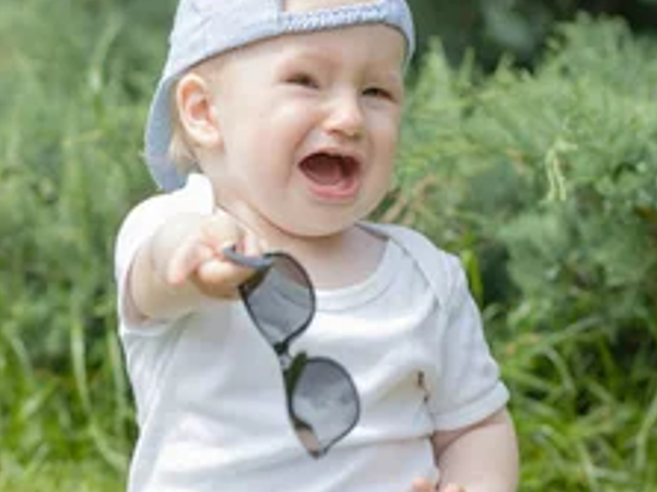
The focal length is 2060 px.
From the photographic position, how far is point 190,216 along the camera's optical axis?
2.69 m

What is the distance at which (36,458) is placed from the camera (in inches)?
170

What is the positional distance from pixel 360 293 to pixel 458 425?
0.24 meters

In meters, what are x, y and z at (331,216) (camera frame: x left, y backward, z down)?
(0.00, -2.79, -0.04)

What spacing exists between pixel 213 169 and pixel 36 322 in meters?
1.68

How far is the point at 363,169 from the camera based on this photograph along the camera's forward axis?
2785 mm

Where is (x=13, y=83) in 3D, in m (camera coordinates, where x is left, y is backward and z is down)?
(0.79, -5.13, -0.41)

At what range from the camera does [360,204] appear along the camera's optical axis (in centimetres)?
279

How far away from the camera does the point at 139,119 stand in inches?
176

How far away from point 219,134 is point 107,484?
1.55 m

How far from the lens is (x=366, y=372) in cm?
278

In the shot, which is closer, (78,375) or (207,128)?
(207,128)

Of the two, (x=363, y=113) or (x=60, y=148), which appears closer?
(x=363, y=113)

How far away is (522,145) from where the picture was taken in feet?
13.1

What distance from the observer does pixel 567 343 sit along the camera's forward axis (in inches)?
168

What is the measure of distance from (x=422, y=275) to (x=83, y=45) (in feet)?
8.11

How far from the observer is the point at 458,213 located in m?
4.14

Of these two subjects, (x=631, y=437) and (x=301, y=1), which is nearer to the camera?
(x=301, y=1)

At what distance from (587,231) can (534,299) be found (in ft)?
0.69

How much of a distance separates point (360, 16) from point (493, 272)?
1786mm

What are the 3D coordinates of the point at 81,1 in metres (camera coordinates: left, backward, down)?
(0.64, -5.33, -0.64)
